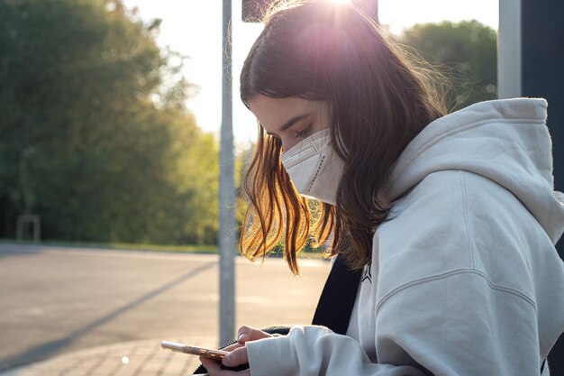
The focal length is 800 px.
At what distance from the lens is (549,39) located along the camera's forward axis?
2.27 metres

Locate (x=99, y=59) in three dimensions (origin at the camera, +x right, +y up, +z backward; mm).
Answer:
(-6820, 4816, -29906)

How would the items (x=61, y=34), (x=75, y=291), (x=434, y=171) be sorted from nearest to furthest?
1. (x=434, y=171)
2. (x=75, y=291)
3. (x=61, y=34)

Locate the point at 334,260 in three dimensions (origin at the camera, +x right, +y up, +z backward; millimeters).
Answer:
(126, -173, -1918)

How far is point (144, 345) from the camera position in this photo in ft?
23.9

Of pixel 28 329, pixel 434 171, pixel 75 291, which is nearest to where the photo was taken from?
pixel 434 171

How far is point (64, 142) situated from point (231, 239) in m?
25.5

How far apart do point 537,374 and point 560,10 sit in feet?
4.29

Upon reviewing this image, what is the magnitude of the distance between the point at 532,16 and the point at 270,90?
96cm

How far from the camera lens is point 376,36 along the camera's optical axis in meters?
1.72

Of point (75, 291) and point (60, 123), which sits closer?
point (75, 291)

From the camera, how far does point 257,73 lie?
1742 mm

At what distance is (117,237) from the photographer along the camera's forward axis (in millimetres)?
31438

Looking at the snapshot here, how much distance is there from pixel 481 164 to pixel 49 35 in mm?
29709

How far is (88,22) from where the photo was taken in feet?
97.3

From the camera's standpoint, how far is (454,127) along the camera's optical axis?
152cm

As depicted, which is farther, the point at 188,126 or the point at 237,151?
the point at 188,126

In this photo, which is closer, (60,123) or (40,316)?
(40,316)

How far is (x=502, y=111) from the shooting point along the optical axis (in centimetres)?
154

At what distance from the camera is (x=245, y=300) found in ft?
34.0

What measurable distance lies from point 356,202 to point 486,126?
29 cm

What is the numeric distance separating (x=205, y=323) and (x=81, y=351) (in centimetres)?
181

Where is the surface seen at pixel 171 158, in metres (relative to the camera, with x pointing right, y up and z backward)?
(-4.29, 1.15, -31.06)
